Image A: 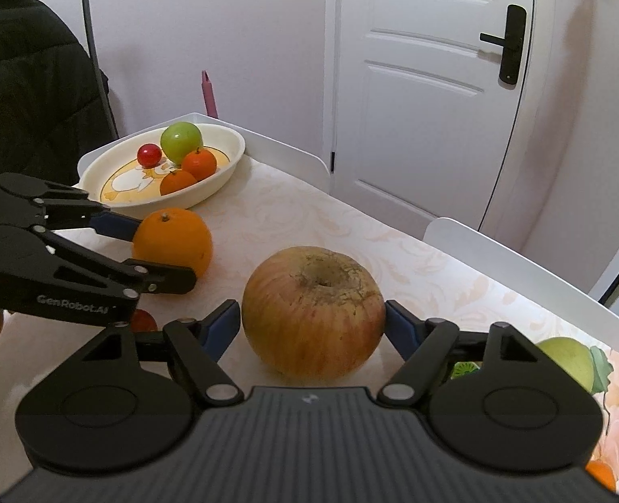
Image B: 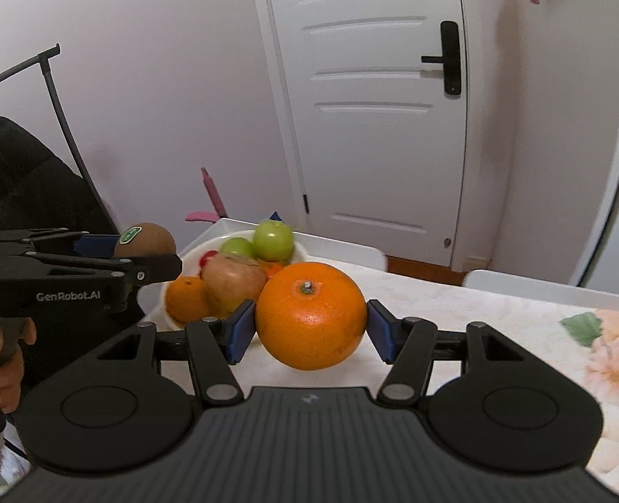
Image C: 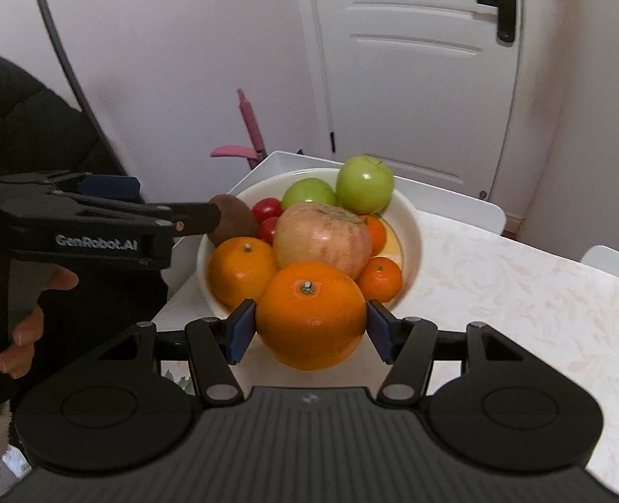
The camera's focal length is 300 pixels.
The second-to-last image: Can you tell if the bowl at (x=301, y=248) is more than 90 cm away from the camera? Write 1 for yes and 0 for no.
0
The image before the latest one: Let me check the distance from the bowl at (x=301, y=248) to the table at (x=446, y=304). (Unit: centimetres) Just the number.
20.0
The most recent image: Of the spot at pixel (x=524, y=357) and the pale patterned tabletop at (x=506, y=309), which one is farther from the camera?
pale patterned tabletop at (x=506, y=309)
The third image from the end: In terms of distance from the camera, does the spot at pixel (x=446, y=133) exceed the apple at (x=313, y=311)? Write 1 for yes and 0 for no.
1
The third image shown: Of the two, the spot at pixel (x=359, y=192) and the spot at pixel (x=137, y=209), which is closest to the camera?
spot at pixel (x=137, y=209)
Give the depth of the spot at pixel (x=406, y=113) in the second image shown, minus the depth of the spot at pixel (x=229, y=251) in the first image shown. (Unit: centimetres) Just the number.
78.8
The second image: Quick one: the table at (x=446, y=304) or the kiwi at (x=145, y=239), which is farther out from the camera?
table
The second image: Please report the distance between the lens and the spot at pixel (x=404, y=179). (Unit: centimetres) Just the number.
121.6
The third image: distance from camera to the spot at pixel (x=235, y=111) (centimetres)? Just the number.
86.5
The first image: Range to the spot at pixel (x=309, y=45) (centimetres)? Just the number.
102.6
